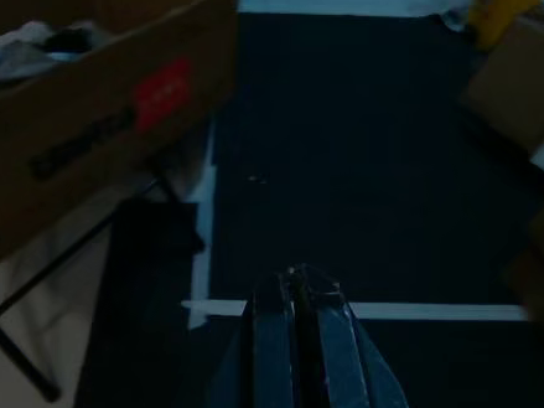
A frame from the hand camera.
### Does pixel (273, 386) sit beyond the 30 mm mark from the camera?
Yes.

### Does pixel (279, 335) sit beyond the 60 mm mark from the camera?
Yes.

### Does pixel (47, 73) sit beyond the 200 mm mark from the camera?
Yes.

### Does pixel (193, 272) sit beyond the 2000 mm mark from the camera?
No.

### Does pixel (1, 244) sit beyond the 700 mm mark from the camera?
No.

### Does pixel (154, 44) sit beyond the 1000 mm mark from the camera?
No.

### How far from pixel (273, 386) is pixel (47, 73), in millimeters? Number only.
488

